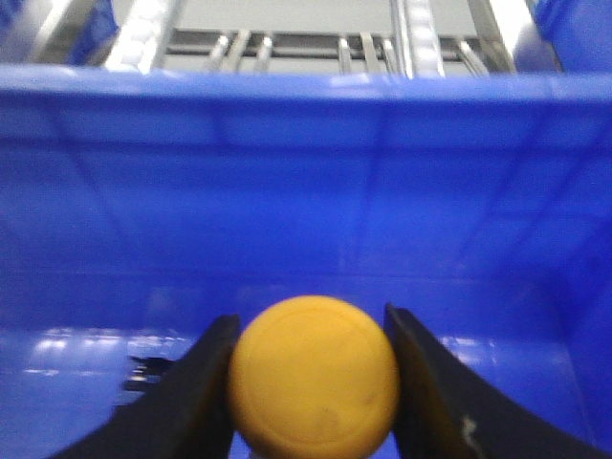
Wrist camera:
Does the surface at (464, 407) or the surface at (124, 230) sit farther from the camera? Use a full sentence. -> Between the surface at (464, 407) and the surface at (124, 230), the more distant from the lens is the surface at (124, 230).
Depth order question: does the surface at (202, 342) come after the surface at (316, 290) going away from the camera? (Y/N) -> N
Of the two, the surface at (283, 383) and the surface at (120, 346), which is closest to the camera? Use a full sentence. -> The nearer to the camera, of the surface at (283, 383) and the surface at (120, 346), is the surface at (283, 383).
